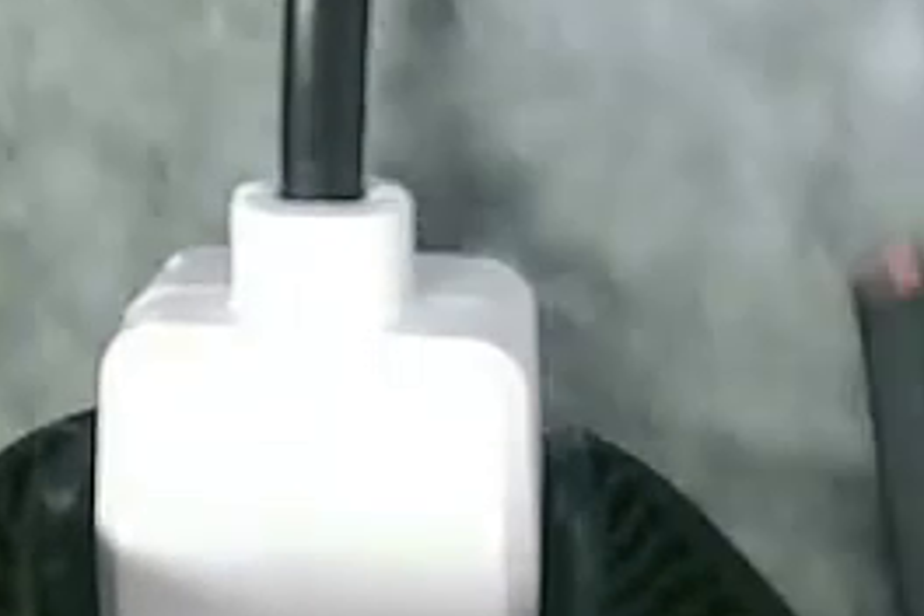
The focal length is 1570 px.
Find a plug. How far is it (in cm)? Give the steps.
Position in the image: (320, 393)
Opposite edges: (101, 566), (535, 576)
Apparent size = sqrt((535 - 101)**2 + (576 - 566)**2) = 434 px
Real size ~ 3.0 cm
Distance from the camera = focal length * real size / apparent size = 1570 * 3.0 / 434 = 10.9 cm
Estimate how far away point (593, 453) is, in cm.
11.7
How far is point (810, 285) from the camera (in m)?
0.120
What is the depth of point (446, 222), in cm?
12.0
